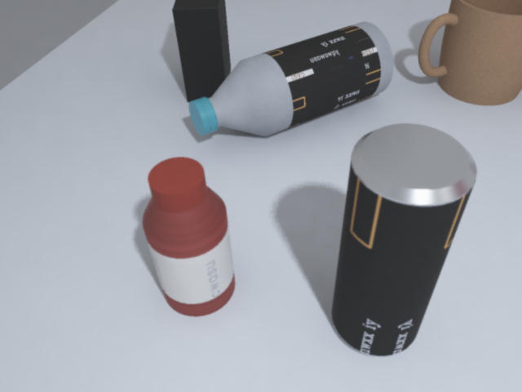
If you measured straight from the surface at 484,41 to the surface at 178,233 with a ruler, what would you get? 12.9 inches.
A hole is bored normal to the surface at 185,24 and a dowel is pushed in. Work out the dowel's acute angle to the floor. 0°.
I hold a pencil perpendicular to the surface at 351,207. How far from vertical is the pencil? 90°.
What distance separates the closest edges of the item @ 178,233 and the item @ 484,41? 10.7 inches.
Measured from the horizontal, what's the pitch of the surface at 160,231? 60°.
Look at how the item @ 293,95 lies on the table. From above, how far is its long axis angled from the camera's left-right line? 30°.
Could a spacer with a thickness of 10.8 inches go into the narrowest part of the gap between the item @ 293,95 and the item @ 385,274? No.
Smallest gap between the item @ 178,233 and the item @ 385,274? 2.6 inches.
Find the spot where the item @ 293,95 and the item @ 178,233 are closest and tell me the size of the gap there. 4.2 inches.
